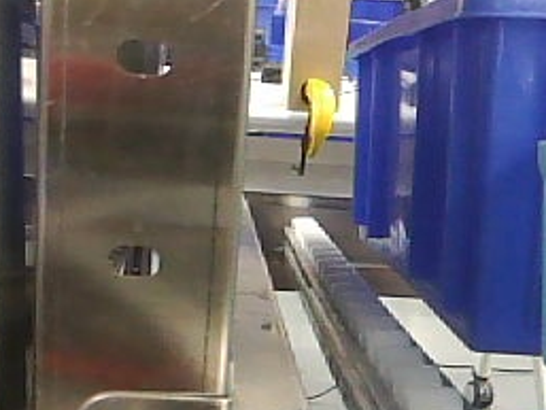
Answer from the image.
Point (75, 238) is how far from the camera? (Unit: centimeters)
about 24.3 centimeters
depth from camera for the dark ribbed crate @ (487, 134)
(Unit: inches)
about 20.2 inches
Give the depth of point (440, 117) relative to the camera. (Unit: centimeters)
about 57.4 centimeters
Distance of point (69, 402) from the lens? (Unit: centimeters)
about 25.3 centimeters
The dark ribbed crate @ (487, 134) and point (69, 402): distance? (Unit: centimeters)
about 31.3 centimeters
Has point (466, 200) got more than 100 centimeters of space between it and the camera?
no
